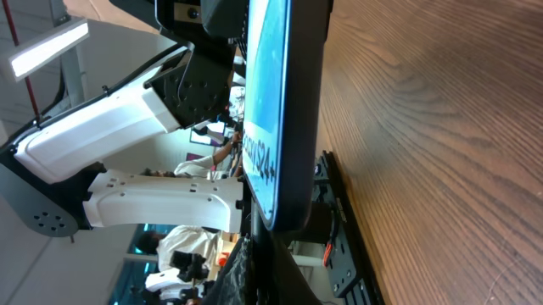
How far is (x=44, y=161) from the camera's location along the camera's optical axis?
0.965ft

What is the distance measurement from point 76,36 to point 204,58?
3.183 metres

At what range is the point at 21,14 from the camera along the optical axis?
260.3 centimetres

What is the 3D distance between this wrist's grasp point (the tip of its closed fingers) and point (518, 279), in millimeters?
199

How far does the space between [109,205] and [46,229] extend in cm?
8.1

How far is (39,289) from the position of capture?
3.156 metres

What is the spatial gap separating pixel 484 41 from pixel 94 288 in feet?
14.590

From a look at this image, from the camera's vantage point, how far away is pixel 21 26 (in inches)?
104.03

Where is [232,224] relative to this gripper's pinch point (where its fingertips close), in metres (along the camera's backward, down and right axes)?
(-0.262, 0.061, -0.048)

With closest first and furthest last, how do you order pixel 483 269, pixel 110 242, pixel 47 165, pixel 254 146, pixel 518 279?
pixel 254 146
pixel 518 279
pixel 483 269
pixel 47 165
pixel 110 242

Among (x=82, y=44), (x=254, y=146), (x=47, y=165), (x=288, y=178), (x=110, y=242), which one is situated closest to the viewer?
(x=288, y=178)

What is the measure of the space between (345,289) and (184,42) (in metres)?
0.328

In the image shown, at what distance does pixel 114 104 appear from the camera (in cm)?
26.3

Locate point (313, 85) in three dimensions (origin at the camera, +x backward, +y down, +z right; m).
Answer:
(-0.053, -0.012, 0.008)

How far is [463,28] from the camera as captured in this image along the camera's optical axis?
0.880ft

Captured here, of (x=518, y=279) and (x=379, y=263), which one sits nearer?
(x=518, y=279)

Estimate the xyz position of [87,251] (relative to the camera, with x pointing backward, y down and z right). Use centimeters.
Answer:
(-355.6, 130.6, -236.4)

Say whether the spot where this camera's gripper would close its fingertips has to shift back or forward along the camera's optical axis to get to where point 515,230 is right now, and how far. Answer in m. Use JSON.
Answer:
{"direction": "forward", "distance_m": 0.098}

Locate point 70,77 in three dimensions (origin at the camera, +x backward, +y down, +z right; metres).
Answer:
(-3.109, -0.844, -2.262)

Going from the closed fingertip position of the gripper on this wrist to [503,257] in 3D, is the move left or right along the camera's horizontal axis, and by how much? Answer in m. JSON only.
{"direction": "right", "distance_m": 0.169}

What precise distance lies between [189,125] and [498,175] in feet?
0.865

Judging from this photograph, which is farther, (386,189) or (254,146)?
(386,189)

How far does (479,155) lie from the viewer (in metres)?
0.227

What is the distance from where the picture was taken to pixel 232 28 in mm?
143

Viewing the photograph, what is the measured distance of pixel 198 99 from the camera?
251 millimetres

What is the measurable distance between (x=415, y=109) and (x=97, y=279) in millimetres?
4355

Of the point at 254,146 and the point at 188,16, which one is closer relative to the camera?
the point at 254,146
